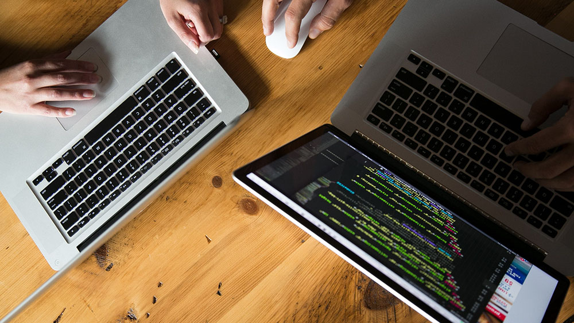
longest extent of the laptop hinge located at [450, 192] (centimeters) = 29.8
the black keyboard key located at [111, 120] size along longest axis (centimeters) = 8.7
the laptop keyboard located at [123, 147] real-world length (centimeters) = 26.2
